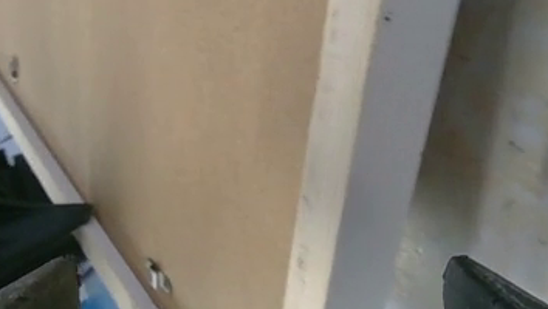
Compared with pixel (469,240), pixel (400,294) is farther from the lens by 2 in.
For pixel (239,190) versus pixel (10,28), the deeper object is pixel (10,28).
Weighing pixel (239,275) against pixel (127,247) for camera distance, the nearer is pixel (239,275).
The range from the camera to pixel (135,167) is 11 in.
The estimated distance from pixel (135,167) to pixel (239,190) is 3 in.
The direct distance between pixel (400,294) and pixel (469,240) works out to 2 in.
